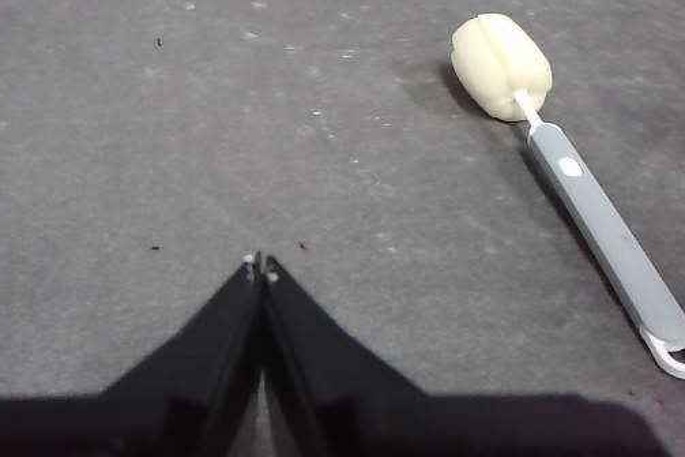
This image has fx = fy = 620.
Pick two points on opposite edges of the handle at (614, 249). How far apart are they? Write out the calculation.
Real size ≈ 2.1 cm
Edge pixels: (598, 259), (634, 237)
Size in pixels = sqrt((634 - 598)^2 + (259 - 237)^2) = 42 px
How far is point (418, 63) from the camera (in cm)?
48.8
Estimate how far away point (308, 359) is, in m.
0.088
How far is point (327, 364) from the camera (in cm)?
8.6
